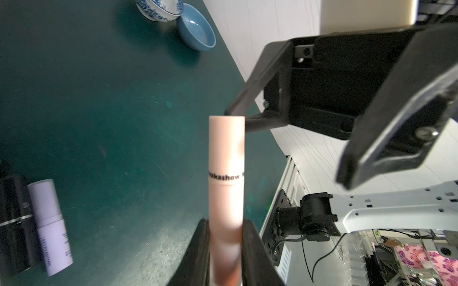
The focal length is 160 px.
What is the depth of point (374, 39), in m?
0.092
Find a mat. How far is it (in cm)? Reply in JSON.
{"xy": [99, 99], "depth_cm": 22.7}
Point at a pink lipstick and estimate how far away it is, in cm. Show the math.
Location: (226, 173)
Opposite edges: (208, 200), (243, 201)
Apparent span = √((243 - 208)² + (201 - 200)²) = 35 px
Real span ≈ 1.8 cm
Distance = focal length × real span / apparent span = 160 × 1.8 / 35 = 8.2 cm
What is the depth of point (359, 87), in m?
0.108
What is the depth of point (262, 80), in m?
0.116
